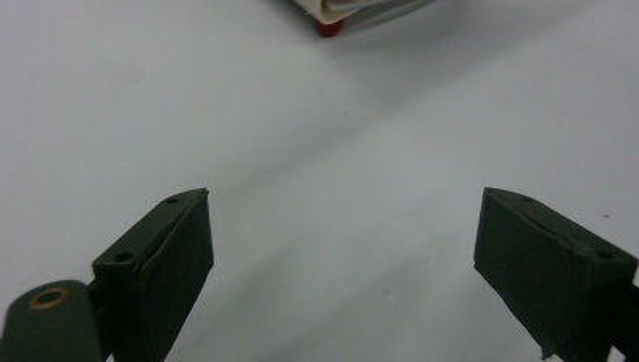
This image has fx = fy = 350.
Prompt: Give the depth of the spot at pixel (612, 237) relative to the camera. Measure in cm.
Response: approx. 13.1 cm

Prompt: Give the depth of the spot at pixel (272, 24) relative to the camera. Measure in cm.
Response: approx. 20.5 cm

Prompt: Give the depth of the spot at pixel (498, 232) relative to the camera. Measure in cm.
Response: approx. 8.4 cm

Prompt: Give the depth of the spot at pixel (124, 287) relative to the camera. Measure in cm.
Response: approx. 6.1 cm

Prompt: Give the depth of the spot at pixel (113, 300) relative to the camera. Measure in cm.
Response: approx. 6.1 cm

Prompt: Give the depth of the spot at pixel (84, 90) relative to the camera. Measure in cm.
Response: approx. 17.2 cm

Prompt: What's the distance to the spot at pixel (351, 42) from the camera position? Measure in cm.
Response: approx. 19.7 cm

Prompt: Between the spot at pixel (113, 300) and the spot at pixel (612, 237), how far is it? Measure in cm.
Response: approx. 16.2 cm

